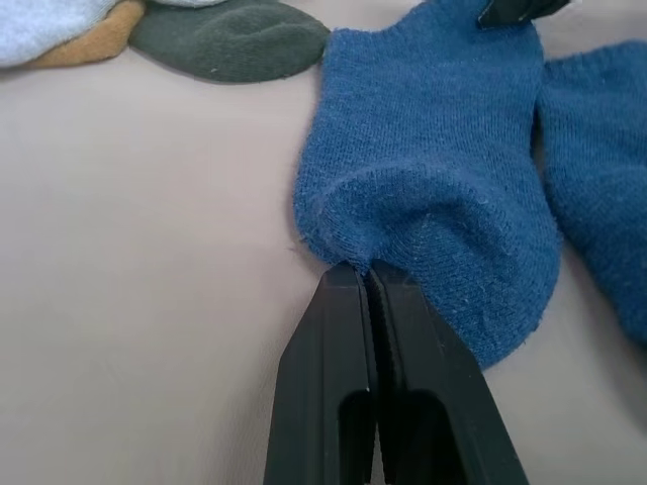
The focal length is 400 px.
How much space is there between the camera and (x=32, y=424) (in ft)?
0.252

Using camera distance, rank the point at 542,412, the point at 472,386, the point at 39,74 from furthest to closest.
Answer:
the point at 39,74 → the point at 542,412 → the point at 472,386

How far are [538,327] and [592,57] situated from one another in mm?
132

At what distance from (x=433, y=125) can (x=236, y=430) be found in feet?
0.365

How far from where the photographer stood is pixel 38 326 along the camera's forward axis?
0.294 feet

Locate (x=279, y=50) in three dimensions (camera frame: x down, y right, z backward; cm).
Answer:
(-8.1, -1.8, -16.5)

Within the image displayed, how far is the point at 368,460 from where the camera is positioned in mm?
66

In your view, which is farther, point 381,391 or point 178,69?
point 178,69

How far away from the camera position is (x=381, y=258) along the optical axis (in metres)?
0.100

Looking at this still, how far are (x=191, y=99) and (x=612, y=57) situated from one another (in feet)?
0.547

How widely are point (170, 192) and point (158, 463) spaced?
7.4cm

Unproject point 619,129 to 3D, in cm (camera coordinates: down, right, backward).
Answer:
(-3.9, 9.9, -13.2)

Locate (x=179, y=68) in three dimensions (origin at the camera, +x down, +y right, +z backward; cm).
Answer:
(-7.3, -5.9, -16.3)

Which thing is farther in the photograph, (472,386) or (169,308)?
(169,308)

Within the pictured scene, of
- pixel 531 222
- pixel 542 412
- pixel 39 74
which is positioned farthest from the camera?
pixel 39 74

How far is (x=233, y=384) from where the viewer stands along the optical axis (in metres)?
0.084

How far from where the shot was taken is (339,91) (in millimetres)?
150

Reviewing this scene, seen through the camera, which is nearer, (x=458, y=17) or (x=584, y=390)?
(x=584, y=390)

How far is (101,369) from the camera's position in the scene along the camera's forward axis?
85mm

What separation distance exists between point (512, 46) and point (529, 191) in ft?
0.270

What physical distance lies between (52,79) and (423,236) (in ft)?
0.507

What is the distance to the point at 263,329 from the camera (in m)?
0.092

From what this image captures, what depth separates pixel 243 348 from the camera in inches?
3.52
